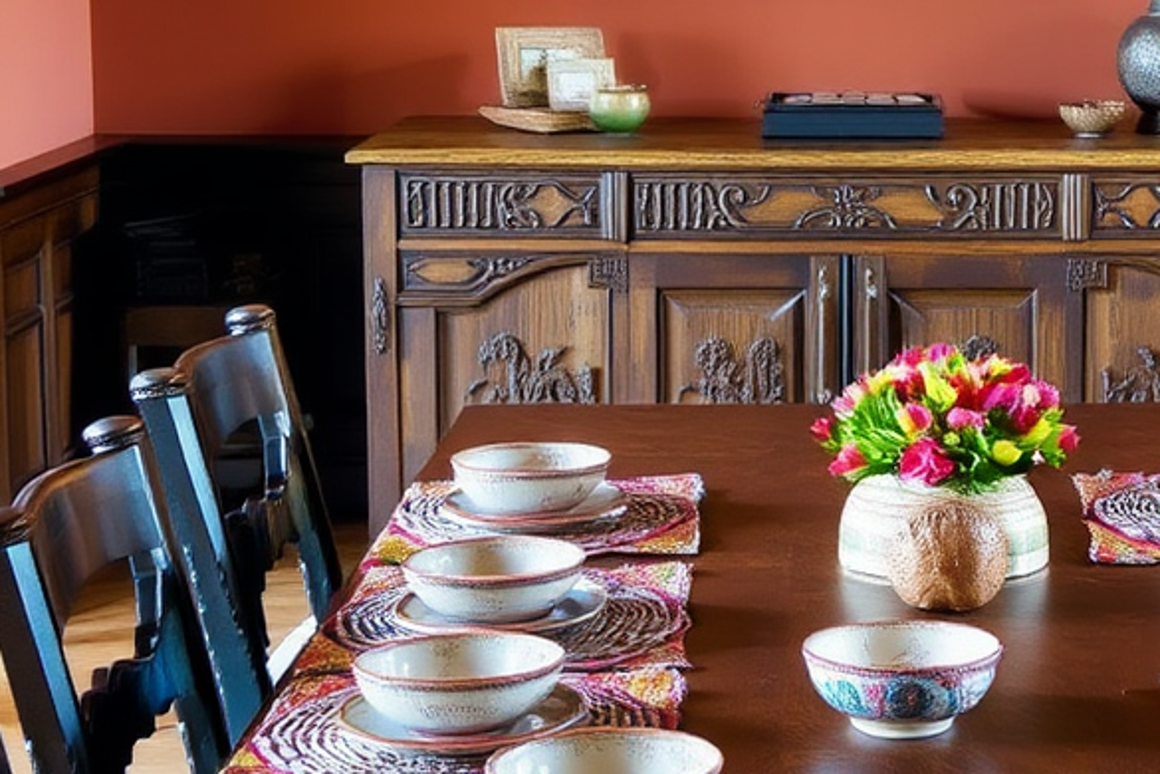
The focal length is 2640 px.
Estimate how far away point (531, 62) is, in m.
5.656
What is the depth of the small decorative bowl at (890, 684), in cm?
224.8
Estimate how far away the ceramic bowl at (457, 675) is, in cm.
224.6
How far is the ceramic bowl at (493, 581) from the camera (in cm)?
257.4
